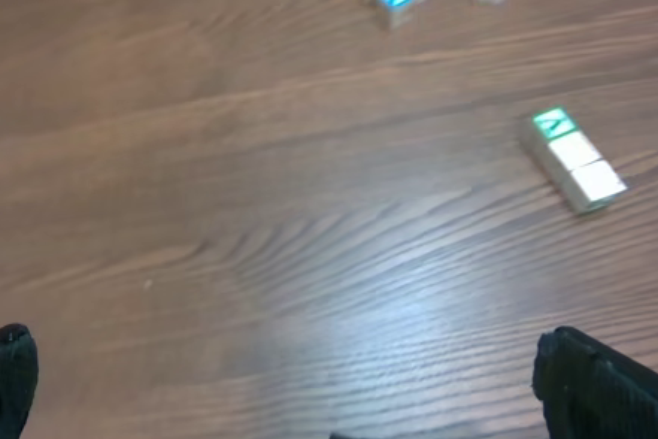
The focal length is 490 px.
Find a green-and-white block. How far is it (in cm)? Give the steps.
Pixel: (584, 176)
Edges: (537, 114), (605, 205)
Span in pixels = √((605 - 537)² + (205 - 114)²) = 114 px
True span ≈ 9.5 cm
Distance from the camera = focal length × true span / span in pixels = 490 × 9.5 / 114 = 40.8 cm
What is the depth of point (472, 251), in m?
0.41
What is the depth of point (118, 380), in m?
0.39
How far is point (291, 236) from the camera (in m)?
0.44
